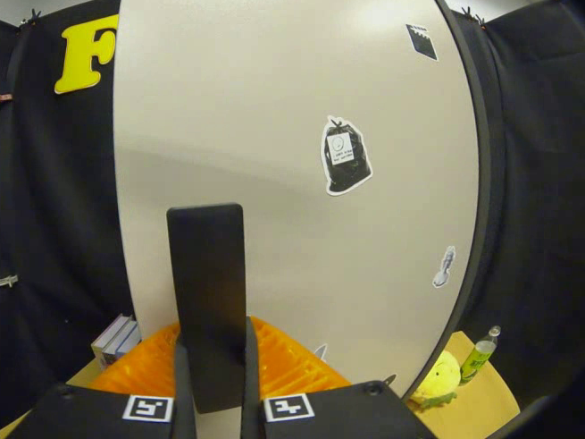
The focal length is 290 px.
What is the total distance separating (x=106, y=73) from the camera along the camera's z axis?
574mm

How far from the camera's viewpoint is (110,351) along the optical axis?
380mm

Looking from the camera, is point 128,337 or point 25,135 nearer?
point 128,337

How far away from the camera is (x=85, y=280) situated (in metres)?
0.671

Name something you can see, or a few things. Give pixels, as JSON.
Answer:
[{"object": "green bottle", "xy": [480, 355]}]

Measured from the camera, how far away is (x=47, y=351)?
628 mm

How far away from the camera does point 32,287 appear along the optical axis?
614mm

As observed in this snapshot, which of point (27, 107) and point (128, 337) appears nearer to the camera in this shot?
point (128, 337)

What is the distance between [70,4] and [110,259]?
100.4 centimetres

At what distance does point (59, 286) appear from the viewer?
2.123 ft

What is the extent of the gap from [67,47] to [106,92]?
265mm

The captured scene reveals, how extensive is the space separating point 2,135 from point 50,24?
472 mm

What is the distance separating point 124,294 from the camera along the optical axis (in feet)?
2.312

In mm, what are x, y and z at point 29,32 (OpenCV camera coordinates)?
(-835, -734, 467)

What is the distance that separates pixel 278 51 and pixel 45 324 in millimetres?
1040

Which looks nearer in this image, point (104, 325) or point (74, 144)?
point (74, 144)

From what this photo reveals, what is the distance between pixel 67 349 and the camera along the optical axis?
0.670 m

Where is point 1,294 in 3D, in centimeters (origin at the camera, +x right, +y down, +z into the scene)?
(-83.5, 29.3, 51.8)
